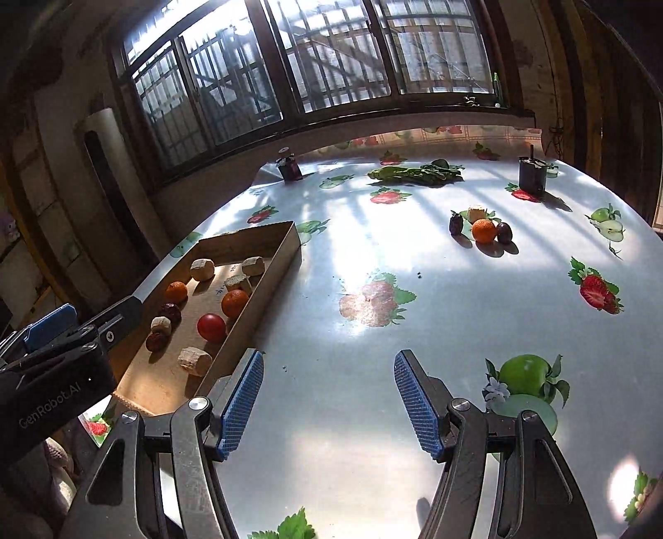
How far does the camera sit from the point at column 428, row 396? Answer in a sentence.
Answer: I'd say 3.1 inches.
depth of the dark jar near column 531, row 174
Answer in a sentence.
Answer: That's 12.2 inches.
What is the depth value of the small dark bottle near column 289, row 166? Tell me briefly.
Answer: Depth: 26.6 inches.
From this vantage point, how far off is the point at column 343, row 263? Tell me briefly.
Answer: Maybe 12.1 inches.
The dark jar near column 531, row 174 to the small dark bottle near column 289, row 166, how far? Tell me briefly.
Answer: Roughly 24.3 inches.
